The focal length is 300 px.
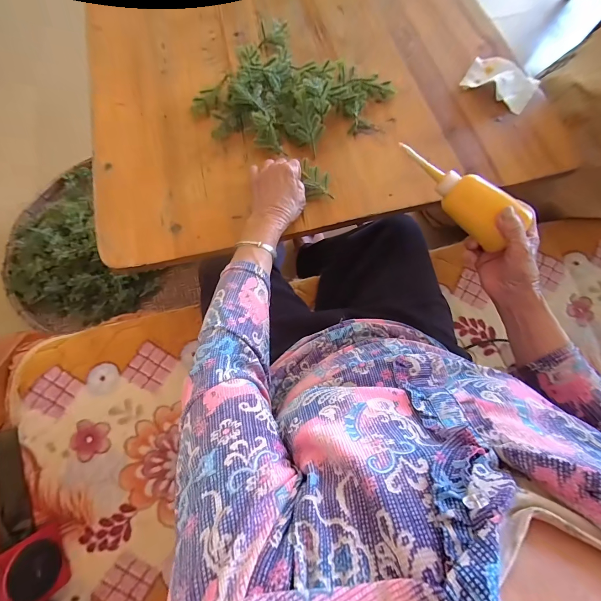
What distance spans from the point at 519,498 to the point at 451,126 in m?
0.538

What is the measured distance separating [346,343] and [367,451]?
7.85 inches

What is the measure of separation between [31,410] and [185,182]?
45.0cm

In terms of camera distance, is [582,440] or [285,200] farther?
[285,200]

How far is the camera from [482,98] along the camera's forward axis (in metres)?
0.514

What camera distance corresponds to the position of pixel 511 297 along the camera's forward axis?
1.216 feet

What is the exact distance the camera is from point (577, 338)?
23.24 inches

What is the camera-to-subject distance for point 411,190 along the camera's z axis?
1.516 feet

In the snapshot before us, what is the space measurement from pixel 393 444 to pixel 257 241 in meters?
0.272

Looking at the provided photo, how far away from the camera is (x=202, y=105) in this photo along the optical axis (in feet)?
1.623

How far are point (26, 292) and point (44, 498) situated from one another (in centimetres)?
63.1

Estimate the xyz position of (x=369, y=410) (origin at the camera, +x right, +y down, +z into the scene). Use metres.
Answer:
(0.056, 0.090, 0.247)

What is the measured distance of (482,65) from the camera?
1.729ft

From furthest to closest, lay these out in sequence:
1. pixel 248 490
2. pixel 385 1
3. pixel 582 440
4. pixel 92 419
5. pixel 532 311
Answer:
pixel 385 1
pixel 92 419
pixel 532 311
pixel 582 440
pixel 248 490

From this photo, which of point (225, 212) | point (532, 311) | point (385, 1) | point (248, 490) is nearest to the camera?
point (248, 490)

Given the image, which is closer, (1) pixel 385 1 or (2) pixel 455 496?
(2) pixel 455 496

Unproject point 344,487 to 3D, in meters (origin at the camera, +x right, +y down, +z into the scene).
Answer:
(0.027, 0.115, 0.185)

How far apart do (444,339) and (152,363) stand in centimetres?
49.7

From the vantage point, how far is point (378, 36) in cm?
55.1

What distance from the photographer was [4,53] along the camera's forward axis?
4.920 ft

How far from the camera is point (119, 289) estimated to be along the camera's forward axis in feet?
2.845

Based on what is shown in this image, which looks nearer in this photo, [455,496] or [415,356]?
[455,496]

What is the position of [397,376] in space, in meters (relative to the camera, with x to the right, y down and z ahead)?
(0.095, 0.075, 0.296)
